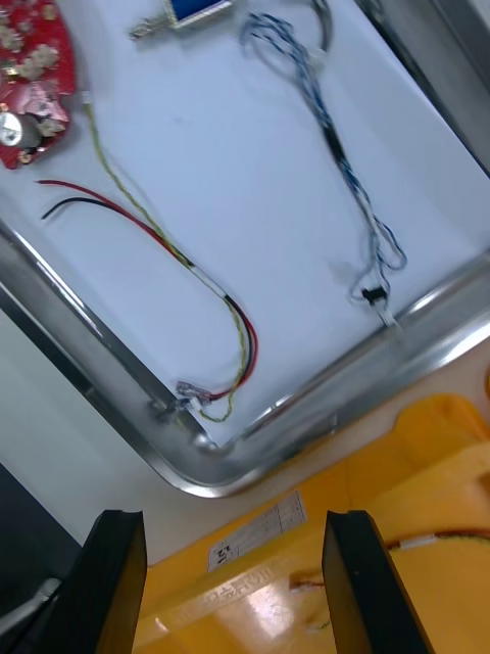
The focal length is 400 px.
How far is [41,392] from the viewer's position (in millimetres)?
264

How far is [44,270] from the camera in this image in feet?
0.78

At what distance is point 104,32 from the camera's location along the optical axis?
200mm

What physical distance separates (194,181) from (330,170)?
0.236 feet

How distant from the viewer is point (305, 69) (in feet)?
0.65

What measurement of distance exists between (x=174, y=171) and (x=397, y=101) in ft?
0.39

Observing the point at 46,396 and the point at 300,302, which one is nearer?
the point at 300,302

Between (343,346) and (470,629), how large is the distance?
0.23 metres

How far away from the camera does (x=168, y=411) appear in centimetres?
25.3

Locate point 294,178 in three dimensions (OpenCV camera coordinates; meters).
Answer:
(0.031, -0.078, 0.213)

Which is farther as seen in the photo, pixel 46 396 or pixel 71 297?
pixel 46 396

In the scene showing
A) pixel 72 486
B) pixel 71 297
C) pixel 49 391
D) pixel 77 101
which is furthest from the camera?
pixel 72 486

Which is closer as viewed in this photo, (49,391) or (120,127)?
(120,127)

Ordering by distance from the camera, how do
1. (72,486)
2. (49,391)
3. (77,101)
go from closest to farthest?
(77,101)
(49,391)
(72,486)

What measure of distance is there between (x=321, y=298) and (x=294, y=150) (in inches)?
3.16

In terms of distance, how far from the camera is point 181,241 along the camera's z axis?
227 mm

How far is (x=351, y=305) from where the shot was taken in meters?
0.23

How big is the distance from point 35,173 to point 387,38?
19.4 cm

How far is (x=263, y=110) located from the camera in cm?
20.5

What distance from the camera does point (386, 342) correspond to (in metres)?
0.23

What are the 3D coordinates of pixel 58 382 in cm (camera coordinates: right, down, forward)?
(-11.5, 3.6, 26.0)

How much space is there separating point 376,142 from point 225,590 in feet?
0.81

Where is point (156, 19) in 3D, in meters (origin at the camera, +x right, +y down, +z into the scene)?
(-0.039, -0.152, 0.197)
